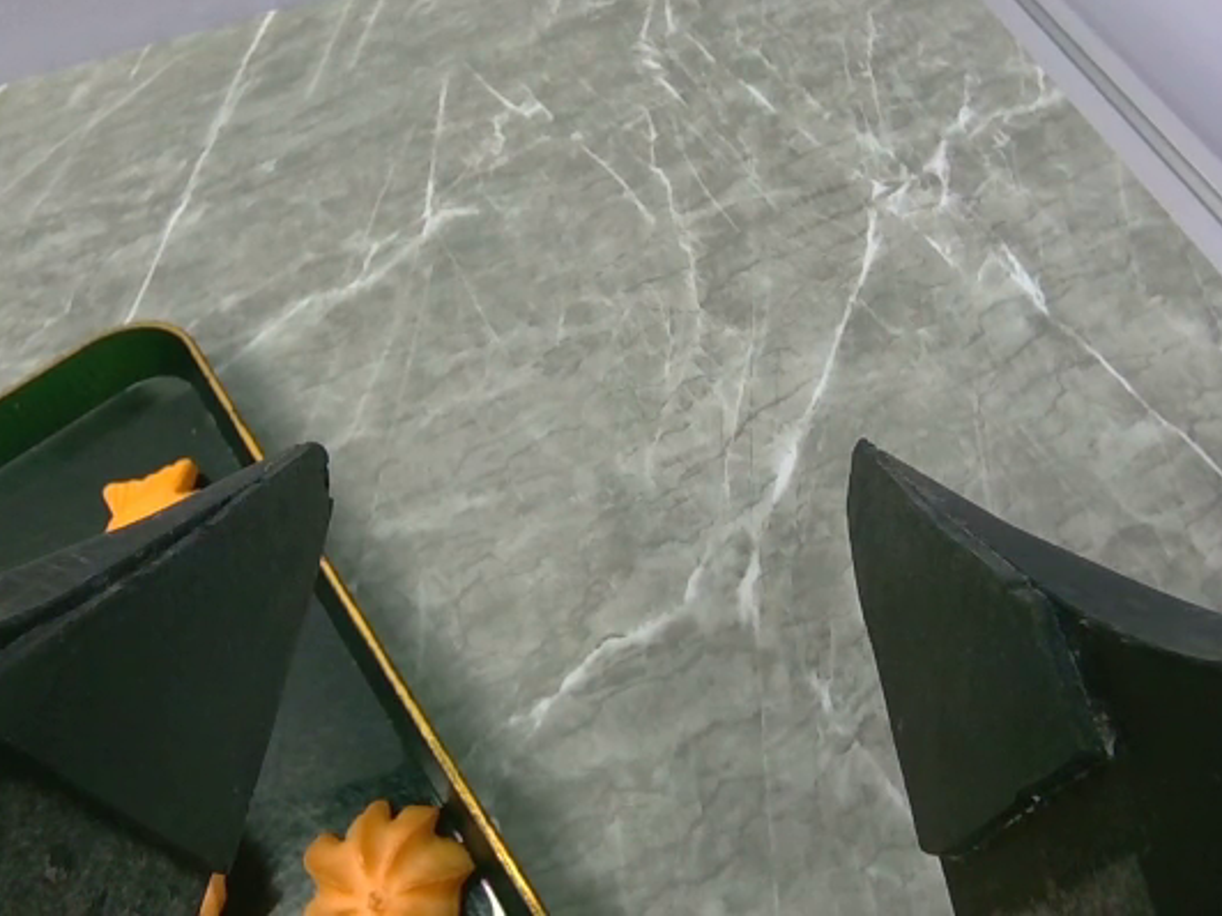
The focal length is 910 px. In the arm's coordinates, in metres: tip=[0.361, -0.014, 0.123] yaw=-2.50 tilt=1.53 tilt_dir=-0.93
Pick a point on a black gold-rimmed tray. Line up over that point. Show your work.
Black gold-rimmed tray: at (132, 403)
Spot straight below the gripper: (670, 692)
Offset right in the picture ≈ -0.192 m
Offset up in the picture ≈ 0.109 m
Picture right, in the arm's axes = (cos(yaw), sin(yaw)) = (cos(-2.50), sin(-2.50)) = (-0.801, -0.598)
Picture up, in the arm's axes = (-sin(yaw), cos(yaw)) = (0.598, -0.801)
Move = offset right × picture right + offset up × picture up = -0.192 × (-0.801, -0.598) + 0.109 × (0.598, -0.801) = (0.219, 0.028) m
Goal = tip + move = (0.361, -0.014) + (0.219, 0.028) = (0.580, 0.014) m
Distance to move = √(0.219² + 0.028²) = 0.221 m
Lined up before the move (within 0.02 m)? 0.221 ≥ 0.02, so no
